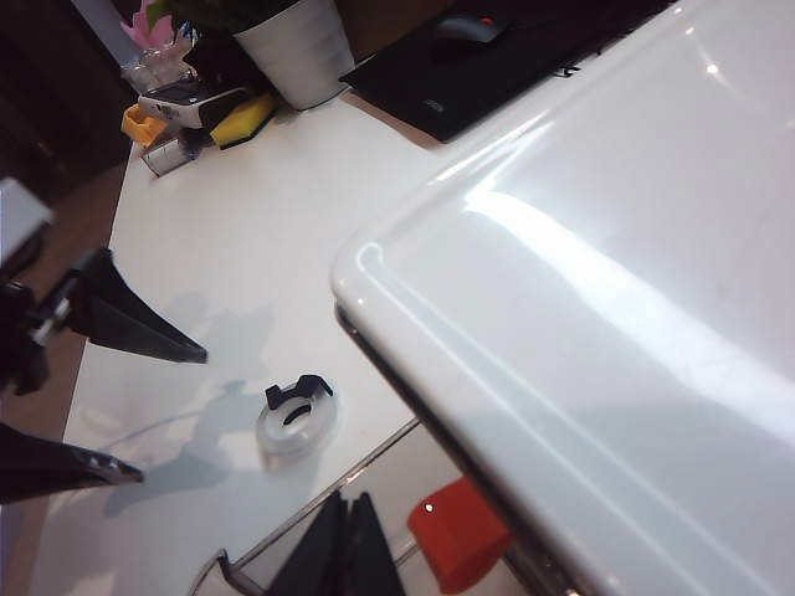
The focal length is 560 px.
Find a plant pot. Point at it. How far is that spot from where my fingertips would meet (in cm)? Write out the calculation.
Where the fingertips would meet: pixel (351, 516), depth: about 9.6 cm
Plant pot: pixel (299, 49), depth: about 81.0 cm
Ahead = object depth - fingertip depth = 81.0 - 9.6 = 71.4 cm
Right of the fingertips: about -14.1 cm
Down from the fingertips: about -39.0 cm
Total distance = sqrt(ahead^2 + right^2 + down^2) = sqrt(71.4^2 + (-14.1)^2 + (-39.0)^2) = 82.6 cm
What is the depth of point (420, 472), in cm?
28.0
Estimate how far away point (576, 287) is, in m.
0.097
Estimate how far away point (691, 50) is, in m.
0.136
